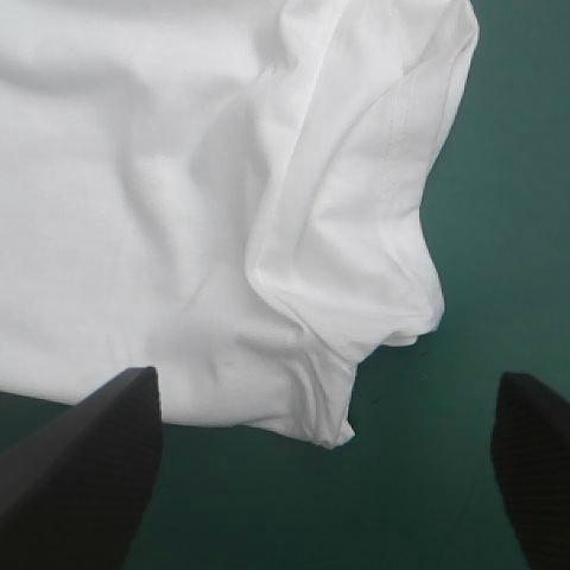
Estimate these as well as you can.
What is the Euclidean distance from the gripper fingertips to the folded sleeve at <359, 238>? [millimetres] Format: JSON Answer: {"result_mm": 154}
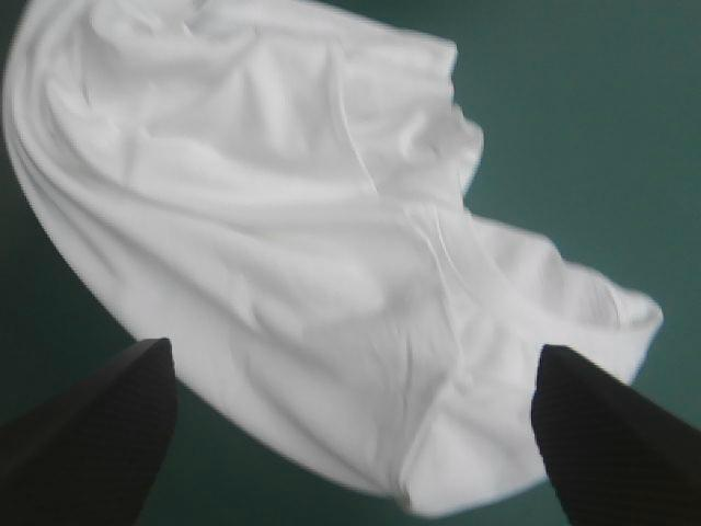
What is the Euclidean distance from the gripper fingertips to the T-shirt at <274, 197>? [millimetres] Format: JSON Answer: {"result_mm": 202}
